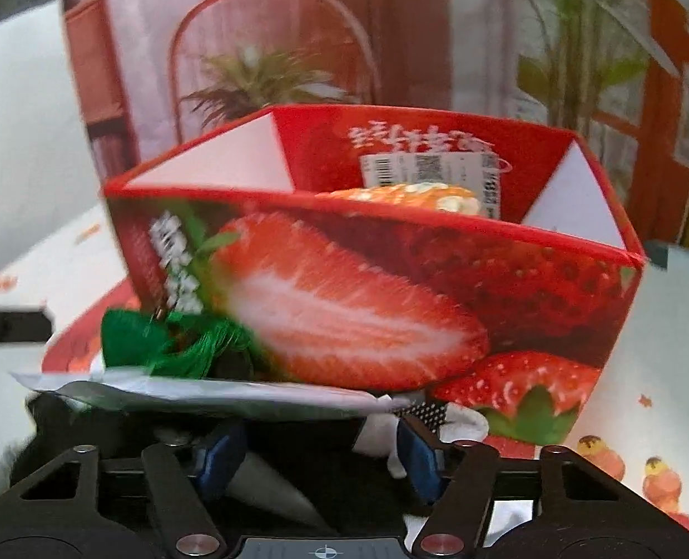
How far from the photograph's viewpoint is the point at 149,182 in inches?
10.81

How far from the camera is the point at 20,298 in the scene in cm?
37.3

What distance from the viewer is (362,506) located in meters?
0.156

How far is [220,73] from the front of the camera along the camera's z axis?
657mm

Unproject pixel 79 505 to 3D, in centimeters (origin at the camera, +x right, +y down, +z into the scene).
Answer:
(-4.7, 3.9, 5.4)

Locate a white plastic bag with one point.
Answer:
(229,395)

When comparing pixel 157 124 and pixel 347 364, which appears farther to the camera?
pixel 157 124

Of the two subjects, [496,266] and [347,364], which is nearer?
[496,266]

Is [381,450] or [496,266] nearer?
[496,266]

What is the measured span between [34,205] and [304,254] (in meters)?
1.198

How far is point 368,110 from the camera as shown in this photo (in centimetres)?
37.0

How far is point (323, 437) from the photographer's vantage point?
0.624 feet

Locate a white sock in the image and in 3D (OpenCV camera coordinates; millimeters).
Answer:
(462, 423), at (64, 75, 208)

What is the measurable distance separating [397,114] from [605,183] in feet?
0.682

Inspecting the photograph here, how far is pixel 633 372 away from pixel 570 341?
14.5 cm

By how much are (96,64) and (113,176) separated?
0.289 metres

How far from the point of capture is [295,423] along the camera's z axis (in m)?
0.197

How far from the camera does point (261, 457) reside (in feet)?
0.599

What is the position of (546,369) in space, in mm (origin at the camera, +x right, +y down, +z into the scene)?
(97, 41, 179)
